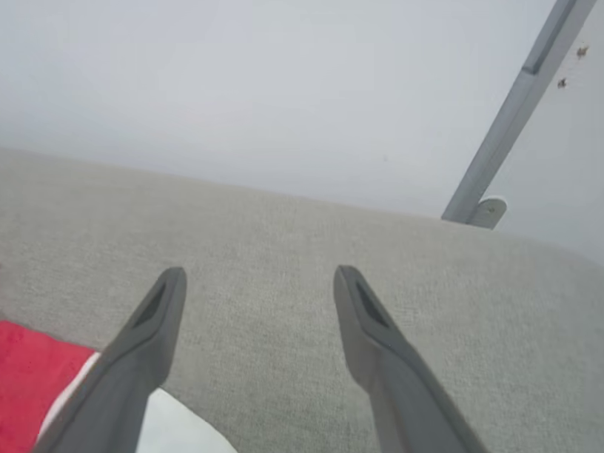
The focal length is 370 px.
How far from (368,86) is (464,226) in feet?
0.65

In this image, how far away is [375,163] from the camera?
0.53 meters

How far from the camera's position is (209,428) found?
0.679ft

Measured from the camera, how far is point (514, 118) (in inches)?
20.59

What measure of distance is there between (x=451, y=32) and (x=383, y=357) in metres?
0.43

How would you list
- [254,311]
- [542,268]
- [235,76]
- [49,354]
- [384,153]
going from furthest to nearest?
[384,153], [235,76], [542,268], [254,311], [49,354]

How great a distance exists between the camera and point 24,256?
262 millimetres

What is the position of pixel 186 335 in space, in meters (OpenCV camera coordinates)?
(-0.078, 0.074, 0.242)

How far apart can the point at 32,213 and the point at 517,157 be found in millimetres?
617

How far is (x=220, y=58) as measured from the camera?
43.0 centimetres

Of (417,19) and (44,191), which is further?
(417,19)

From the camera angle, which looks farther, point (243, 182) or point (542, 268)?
point (243, 182)

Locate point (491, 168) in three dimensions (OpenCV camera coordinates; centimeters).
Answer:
(27.6, -8.6, 57.7)

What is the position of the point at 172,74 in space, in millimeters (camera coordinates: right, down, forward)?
(-165, -195, 445)

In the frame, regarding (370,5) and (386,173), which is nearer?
(370,5)

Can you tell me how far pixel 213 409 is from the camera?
8.43 inches

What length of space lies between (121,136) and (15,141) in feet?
0.61

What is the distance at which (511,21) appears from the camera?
15.62 inches

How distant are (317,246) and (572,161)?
17.67 inches

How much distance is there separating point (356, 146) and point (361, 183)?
0.06 meters

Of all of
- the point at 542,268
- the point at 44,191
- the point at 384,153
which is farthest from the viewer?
the point at 384,153

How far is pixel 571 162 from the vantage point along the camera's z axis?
56.3 cm

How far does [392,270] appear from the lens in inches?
12.82
